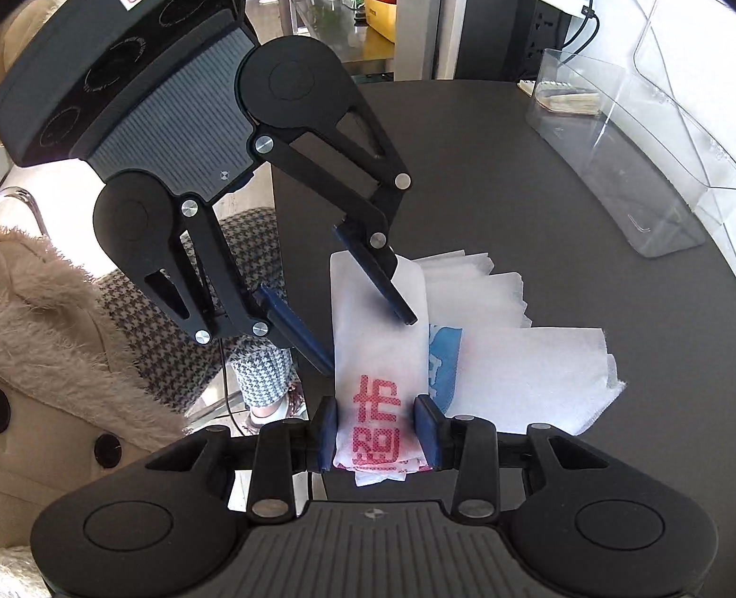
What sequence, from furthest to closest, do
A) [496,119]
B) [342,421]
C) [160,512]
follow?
[496,119]
[342,421]
[160,512]

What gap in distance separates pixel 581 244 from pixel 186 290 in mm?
300

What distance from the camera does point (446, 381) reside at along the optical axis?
0.177 metres

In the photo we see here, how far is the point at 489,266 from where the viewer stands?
251mm

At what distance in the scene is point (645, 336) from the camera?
0.731ft

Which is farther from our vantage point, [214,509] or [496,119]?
[496,119]

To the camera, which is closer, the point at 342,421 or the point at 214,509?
the point at 214,509

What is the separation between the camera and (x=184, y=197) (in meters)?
0.121

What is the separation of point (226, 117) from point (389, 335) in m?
0.111

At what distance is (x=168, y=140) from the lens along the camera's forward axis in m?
0.109

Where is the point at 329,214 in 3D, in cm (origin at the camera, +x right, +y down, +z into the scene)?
(-3.2, -7.1, 28.9)

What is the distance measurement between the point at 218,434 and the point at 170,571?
2.01 inches

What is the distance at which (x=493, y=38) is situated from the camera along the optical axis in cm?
39.6

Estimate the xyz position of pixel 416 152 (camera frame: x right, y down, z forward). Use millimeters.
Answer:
(48, -147, 328)

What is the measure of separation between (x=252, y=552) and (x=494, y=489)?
4.9 cm

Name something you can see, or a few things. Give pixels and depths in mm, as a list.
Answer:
- folded bag [378,348]: 145 mm

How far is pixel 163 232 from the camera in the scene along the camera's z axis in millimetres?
122

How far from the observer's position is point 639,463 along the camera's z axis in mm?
176
